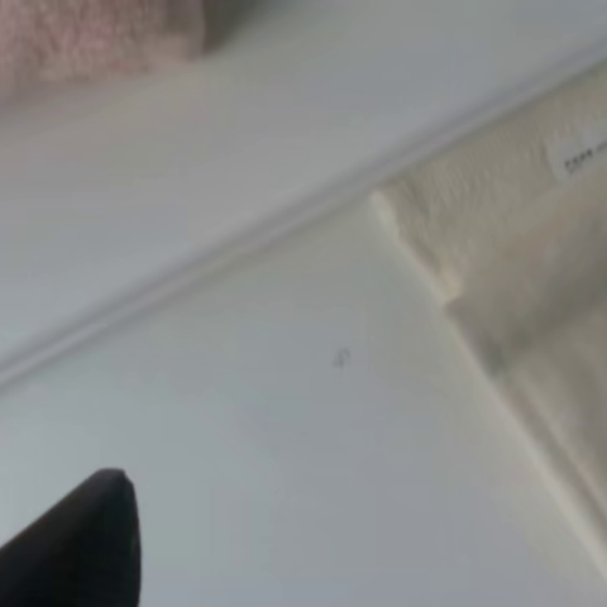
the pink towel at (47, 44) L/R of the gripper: left
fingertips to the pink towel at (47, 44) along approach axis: 5.6 centimetres
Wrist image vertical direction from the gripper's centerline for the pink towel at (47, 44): up
